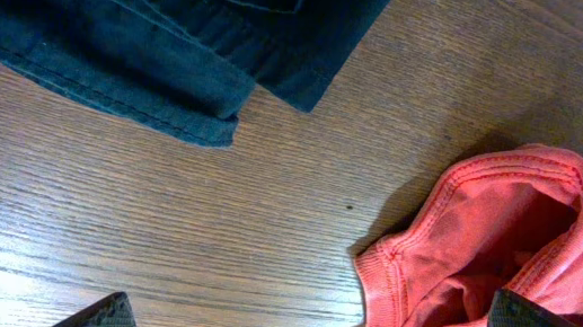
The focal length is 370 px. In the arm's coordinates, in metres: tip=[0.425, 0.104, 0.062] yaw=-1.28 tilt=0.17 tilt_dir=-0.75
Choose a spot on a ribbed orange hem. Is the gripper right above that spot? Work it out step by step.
Ribbed orange hem: pixel (471, 169)
Spot straight below the gripper: (289, 200)
Error right in the image: about 0.080 m
Error up in the image: about 0.014 m
Image right, in the arm's axes = (cos(yaw), sin(yaw)) = (cos(-1.28), sin(-1.28)) = (0.287, -0.958)
Image up, in the arm's axes = (-sin(yaw), cos(yaw)) = (0.958, 0.287)
Move = error right * image right + error up * image up = 0.080 * (0.287, -0.958) + 0.014 * (0.958, 0.287) = (0.036, -0.073) m
Goal = tip + move = (0.425, 0.104) + (0.036, -0.073) = (0.461, 0.031) m
Distance to move = sqrt(0.036^2 + (-0.073)^2) = 0.081 m
Lined up (within 0.02 m)? 0.081 >= 0.02, so no
